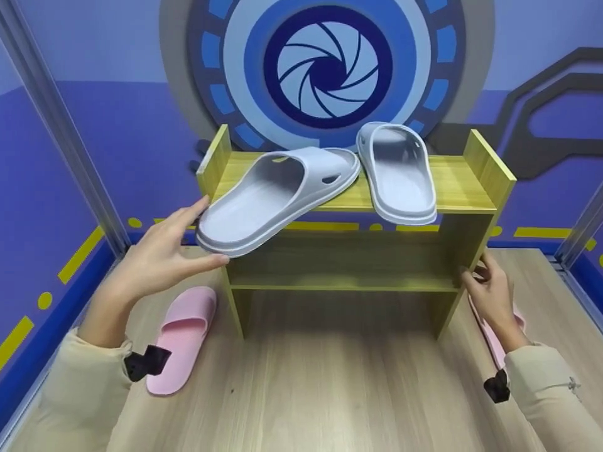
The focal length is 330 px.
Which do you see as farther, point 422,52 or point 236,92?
point 236,92

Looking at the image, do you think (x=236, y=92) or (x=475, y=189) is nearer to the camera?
(x=475, y=189)

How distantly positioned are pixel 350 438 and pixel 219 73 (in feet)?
2.27

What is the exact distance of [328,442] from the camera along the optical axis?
1.797ft

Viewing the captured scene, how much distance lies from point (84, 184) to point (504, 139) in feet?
3.07

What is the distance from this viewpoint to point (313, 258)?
0.62 m

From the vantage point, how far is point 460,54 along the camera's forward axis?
1.919 feet

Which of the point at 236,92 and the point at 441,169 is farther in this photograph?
the point at 236,92

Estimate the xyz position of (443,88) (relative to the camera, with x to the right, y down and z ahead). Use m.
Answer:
(0.278, -0.270, 0.632)

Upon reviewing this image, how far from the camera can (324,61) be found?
2.016 feet

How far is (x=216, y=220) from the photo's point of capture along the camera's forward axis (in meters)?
0.41

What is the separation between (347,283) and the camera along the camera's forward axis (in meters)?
0.57

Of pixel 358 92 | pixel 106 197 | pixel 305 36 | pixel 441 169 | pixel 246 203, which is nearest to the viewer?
pixel 246 203

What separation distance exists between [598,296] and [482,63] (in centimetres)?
65.1

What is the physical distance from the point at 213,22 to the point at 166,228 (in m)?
0.42

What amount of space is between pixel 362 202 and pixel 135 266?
28.9 cm

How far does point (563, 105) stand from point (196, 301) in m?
0.86

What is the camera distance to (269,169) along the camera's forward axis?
19.42 inches

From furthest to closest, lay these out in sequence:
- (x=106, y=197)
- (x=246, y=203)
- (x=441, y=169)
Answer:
(x=106, y=197), (x=441, y=169), (x=246, y=203)

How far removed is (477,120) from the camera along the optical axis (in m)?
0.67

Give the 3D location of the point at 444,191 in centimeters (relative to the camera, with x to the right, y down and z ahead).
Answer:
(21.1, -5.1, 48.0)

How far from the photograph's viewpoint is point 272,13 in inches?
22.20

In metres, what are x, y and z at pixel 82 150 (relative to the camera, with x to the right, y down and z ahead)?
(-0.483, -0.168, 0.765)
